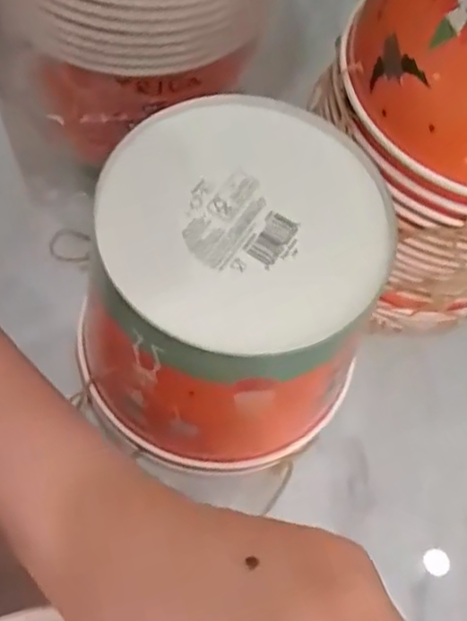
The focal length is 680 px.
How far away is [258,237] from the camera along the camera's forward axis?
299 mm

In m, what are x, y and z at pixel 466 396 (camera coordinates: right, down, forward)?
(0.149, 0.055, 0.446)

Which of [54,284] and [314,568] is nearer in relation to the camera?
[314,568]

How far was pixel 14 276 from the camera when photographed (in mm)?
452

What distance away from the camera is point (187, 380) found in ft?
0.967

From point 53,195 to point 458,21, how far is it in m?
0.298

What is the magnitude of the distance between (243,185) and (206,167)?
0.106 ft

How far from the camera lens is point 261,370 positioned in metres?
0.278

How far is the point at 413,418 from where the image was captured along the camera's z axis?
0.434m

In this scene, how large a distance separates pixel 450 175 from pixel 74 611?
0.245 meters

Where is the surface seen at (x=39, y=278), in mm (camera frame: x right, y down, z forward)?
(-131, -22, 449)

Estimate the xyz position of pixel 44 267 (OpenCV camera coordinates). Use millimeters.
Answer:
(-128, -29, 450)

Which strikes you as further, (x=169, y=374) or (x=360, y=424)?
(x=360, y=424)

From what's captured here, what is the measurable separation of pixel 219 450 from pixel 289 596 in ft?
0.578

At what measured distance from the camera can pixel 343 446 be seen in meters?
0.418

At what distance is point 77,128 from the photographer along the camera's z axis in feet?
1.267

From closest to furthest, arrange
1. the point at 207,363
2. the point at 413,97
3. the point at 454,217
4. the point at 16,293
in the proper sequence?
the point at 207,363
the point at 413,97
the point at 454,217
the point at 16,293

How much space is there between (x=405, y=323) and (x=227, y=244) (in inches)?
7.90

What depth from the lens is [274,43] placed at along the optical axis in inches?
22.01

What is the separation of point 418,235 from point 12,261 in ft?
0.877

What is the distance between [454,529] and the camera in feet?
1.358

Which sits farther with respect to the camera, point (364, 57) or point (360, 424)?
point (360, 424)

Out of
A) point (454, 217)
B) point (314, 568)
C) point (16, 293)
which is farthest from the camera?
point (16, 293)
